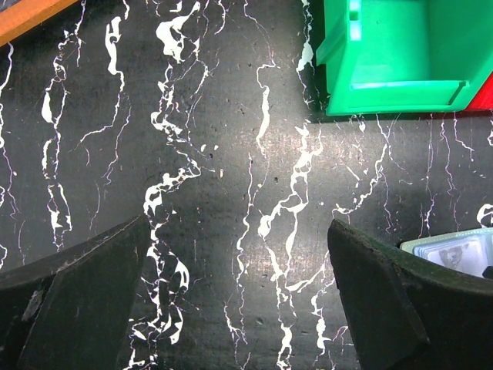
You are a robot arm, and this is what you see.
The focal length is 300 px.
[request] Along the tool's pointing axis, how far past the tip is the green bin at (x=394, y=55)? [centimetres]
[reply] 19.6 cm forward.
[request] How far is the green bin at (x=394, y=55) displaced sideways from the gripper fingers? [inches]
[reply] Looks like 5.7 in to the right.
